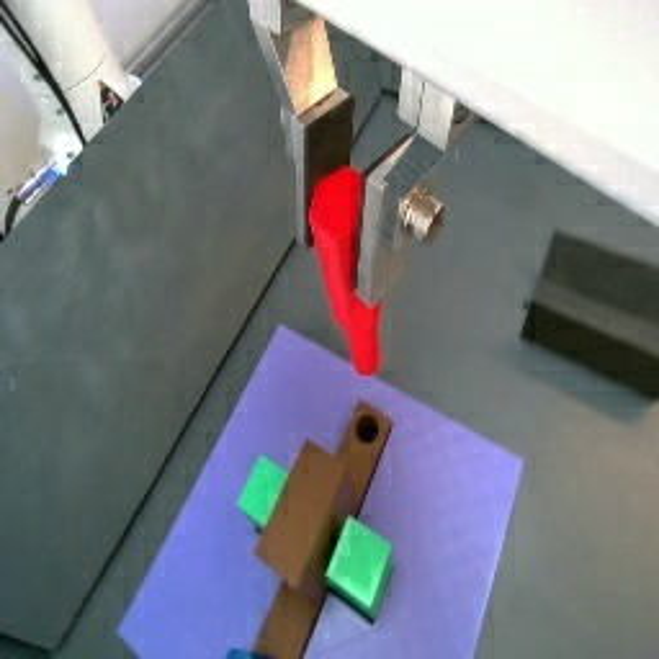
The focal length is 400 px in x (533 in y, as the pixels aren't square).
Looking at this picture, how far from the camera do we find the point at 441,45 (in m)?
0.071

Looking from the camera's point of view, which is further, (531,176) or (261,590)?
(531,176)

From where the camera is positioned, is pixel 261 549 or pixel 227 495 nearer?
pixel 261 549

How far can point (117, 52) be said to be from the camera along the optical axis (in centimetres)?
83.0

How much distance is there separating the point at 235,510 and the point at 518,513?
238mm

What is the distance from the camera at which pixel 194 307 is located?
0.434 metres

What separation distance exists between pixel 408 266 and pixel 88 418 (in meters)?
0.351

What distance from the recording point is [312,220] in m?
0.145

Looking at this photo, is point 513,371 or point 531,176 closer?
point 513,371

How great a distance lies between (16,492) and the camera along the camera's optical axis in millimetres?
341

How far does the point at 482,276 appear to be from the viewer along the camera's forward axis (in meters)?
0.444

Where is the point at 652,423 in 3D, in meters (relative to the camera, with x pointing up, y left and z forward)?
(-0.060, -0.291, 0.351)

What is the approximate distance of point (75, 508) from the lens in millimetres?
364

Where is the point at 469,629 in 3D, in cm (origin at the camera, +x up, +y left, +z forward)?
(-14.9, -9.9, 26.7)

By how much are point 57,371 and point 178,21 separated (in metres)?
0.746

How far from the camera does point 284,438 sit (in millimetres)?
346

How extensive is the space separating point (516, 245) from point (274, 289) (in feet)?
0.922

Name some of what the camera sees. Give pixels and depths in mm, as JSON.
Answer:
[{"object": "brown bar", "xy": [315, 529], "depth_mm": 233}, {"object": "board", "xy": [436, 529], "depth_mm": 296}]
